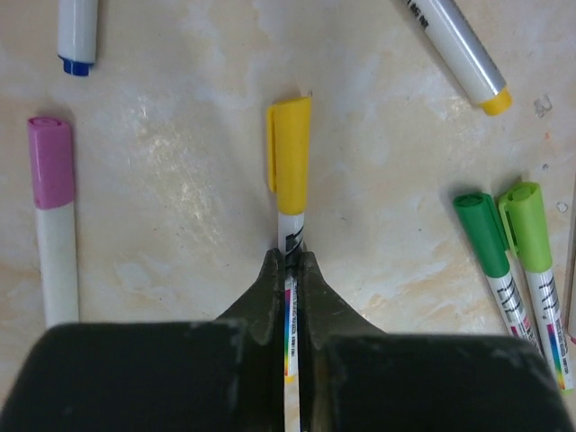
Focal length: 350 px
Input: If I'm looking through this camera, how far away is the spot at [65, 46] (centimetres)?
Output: 10.0 cm
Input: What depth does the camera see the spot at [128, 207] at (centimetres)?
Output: 13.7 cm
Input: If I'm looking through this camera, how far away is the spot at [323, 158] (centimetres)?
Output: 13.0 cm
